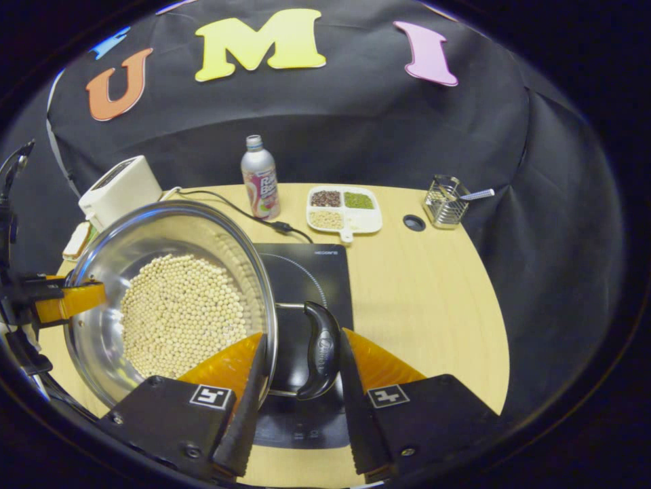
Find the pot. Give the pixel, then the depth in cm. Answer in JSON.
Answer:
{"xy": [133, 244], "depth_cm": 18.2}

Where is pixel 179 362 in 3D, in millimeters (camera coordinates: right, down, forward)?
(-137, 130, 146)

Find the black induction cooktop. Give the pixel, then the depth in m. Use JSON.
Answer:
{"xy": [307, 272], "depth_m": 0.310}

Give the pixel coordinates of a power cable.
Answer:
[232, 204]

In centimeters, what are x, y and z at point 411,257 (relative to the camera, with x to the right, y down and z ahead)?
(16.2, 2.7, 38.9)

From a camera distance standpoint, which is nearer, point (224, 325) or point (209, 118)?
point (224, 325)

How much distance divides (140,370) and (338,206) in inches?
18.62

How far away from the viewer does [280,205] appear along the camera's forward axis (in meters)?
0.491

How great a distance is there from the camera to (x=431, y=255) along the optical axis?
394 millimetres

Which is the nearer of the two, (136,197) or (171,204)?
(171,204)

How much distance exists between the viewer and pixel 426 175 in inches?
24.46

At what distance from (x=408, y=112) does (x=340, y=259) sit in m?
0.491

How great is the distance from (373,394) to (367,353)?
41mm

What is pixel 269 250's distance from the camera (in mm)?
334

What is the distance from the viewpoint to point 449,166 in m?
0.582

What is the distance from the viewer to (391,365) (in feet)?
0.292

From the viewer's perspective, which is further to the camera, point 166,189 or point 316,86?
point 166,189

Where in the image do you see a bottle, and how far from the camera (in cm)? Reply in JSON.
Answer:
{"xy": [260, 178], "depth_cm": 36.7}

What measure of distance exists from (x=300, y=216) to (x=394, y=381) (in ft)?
1.382

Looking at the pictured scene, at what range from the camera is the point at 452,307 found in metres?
0.318

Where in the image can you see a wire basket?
(445, 200)

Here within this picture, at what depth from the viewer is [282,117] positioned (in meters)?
0.478
